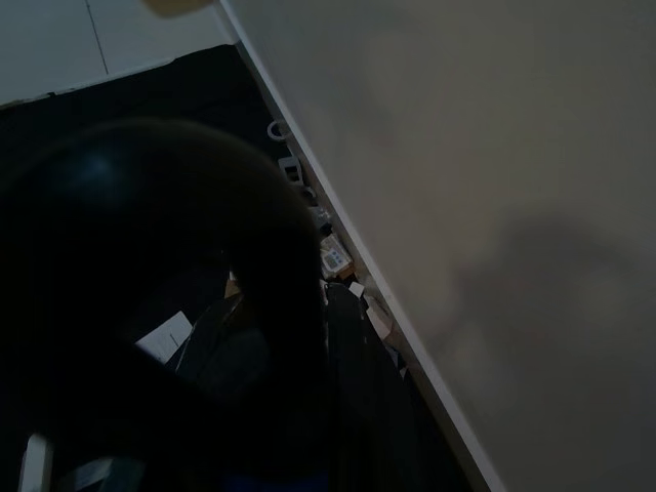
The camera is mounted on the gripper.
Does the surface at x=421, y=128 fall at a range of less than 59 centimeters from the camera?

Yes.

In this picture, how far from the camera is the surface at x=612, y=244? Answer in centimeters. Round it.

Roughly 23 centimeters from the viewpoint.

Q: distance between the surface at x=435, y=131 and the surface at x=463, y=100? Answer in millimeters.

They're about 53 millimeters apart.

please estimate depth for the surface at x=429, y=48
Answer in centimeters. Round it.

The depth is 31 centimeters.

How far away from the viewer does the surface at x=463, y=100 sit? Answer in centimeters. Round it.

That's 29 centimeters.

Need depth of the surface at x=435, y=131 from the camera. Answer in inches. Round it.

About 14 inches from the camera.

